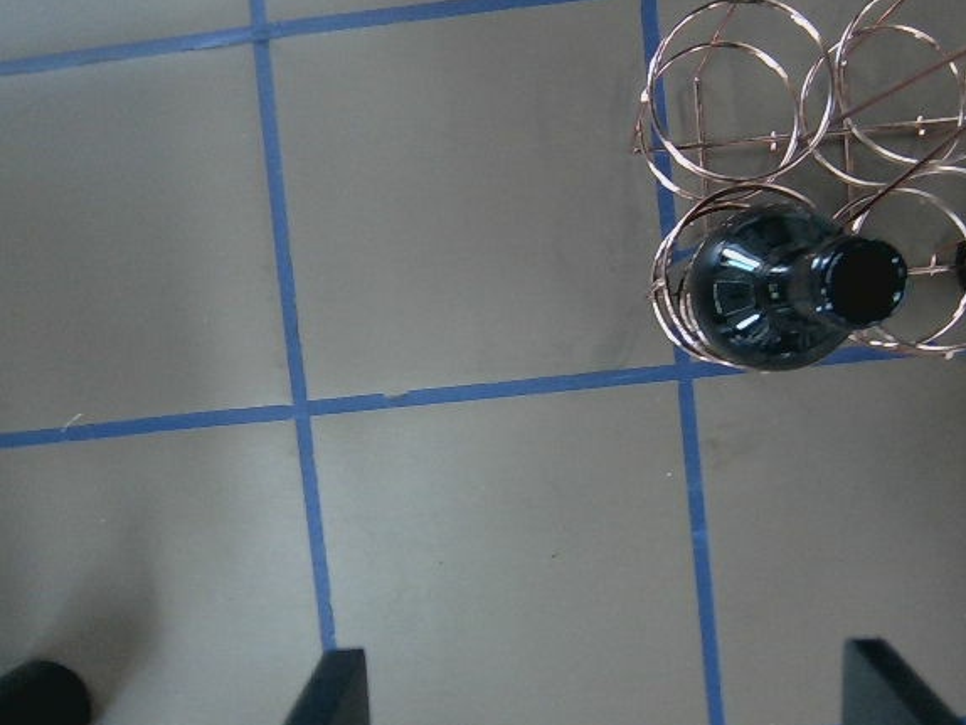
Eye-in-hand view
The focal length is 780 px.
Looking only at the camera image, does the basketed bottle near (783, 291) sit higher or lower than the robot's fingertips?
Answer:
In the camera image, the basketed bottle near (783, 291) appears higher than the robot's fingertips.
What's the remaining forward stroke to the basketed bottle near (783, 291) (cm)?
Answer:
About 12.5 centimeters along the axis.
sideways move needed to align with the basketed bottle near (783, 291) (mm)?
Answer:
It's 74 millimeters right.
